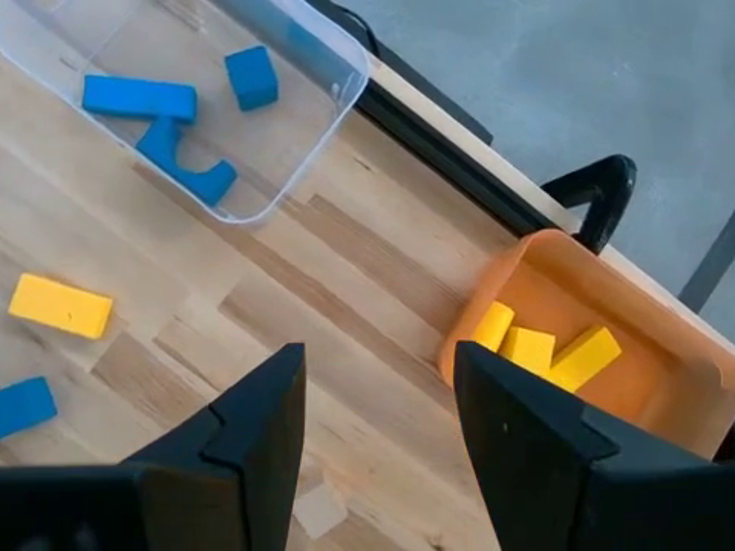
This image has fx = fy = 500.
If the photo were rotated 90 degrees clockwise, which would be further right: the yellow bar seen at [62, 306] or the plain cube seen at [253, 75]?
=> the plain cube
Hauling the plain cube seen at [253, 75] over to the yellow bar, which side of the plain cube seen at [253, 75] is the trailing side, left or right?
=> right
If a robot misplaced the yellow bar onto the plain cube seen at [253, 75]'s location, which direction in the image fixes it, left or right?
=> left
